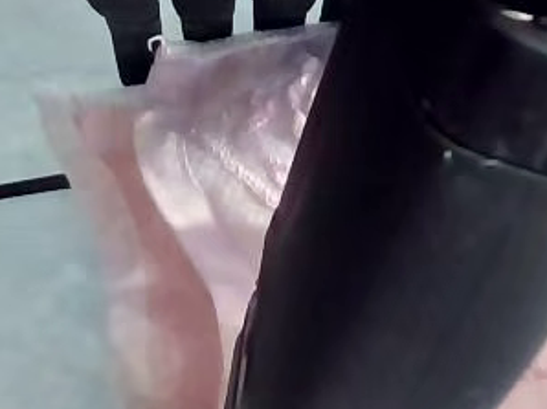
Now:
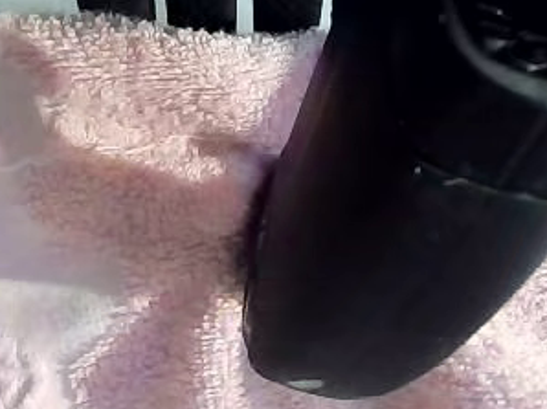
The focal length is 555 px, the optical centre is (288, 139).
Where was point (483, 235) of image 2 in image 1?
on the gripper
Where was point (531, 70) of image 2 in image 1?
on the gripper
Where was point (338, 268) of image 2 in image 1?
on the gripper
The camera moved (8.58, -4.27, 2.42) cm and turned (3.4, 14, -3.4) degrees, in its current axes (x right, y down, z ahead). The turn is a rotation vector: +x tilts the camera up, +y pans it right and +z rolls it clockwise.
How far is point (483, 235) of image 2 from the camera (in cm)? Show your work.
Match in image 1: it moves with the camera, so can't triangulate
Depth ≈ 5.5 cm
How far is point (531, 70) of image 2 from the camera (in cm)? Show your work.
Match in image 1: it moves with the camera, so can't triangulate
Depth ≈ 4.8 cm
